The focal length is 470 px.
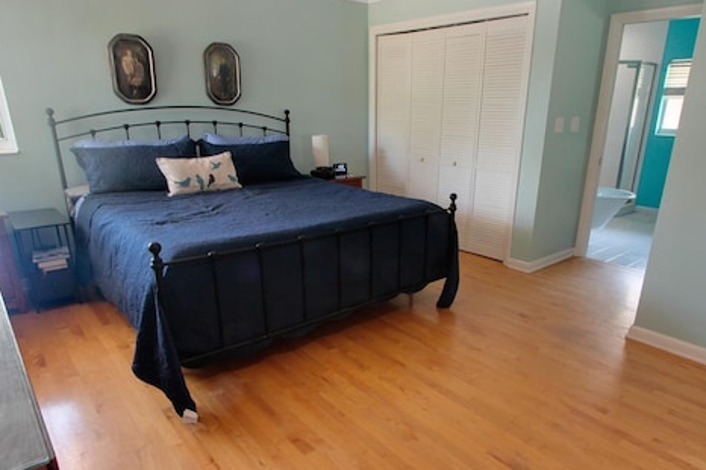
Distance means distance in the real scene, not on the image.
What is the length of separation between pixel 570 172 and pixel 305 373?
2.89m

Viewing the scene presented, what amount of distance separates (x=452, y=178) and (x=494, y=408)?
2641mm

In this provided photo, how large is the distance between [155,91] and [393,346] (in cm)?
273

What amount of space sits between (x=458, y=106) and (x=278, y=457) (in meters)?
3.33

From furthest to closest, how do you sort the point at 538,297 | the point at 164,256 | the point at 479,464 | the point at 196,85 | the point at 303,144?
1. the point at 303,144
2. the point at 196,85
3. the point at 538,297
4. the point at 164,256
5. the point at 479,464

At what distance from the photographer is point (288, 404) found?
2175 mm

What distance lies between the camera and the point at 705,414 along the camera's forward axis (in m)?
2.07

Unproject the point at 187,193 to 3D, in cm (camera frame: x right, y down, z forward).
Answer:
(-116, -28, 336)

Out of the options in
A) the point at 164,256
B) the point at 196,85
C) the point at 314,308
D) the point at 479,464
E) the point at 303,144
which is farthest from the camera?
the point at 303,144

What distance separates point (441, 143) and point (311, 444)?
319 centimetres

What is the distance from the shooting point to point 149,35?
370 cm

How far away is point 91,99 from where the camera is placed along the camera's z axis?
356cm

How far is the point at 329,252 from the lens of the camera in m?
2.58

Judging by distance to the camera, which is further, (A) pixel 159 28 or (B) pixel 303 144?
(B) pixel 303 144

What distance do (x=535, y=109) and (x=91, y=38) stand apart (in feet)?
10.8

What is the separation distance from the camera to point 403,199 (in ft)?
10.4

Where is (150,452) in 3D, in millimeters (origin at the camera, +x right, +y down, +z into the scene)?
(-810, 876, 1872)

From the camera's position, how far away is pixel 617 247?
459 cm

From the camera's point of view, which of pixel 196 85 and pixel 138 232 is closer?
pixel 138 232

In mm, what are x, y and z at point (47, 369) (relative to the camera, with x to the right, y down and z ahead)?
(-1591, 705, 2476)

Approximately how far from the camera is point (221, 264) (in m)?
2.22

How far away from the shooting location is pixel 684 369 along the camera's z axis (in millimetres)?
2436
